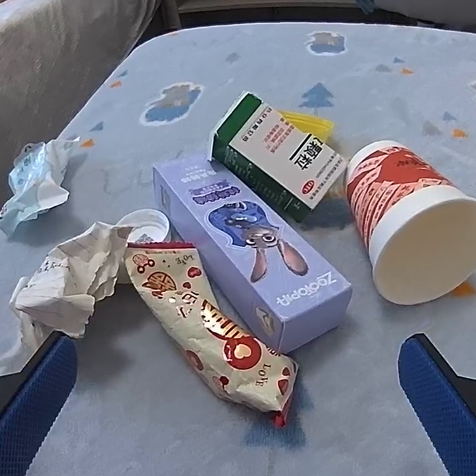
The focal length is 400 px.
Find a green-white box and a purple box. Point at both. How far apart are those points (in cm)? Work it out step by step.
Green-white box: pixel (278, 156), depth ≈ 24.2 cm
Purple box: pixel (245, 247), depth ≈ 20.7 cm
Offset across the image ≈ 5.7 cm
Depth offset = 24.2 − 20.7 = 3.5 cm
Distance = √(offset across the image² + depth offset²) = √(5.7² + 3.5²) = 6.7 cm
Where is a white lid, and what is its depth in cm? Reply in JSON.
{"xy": [144, 226], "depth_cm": 27.6}
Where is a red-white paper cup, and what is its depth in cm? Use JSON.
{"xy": [418, 221], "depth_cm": 17.0}
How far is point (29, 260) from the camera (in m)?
0.27
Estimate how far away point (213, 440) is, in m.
0.17
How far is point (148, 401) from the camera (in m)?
0.19
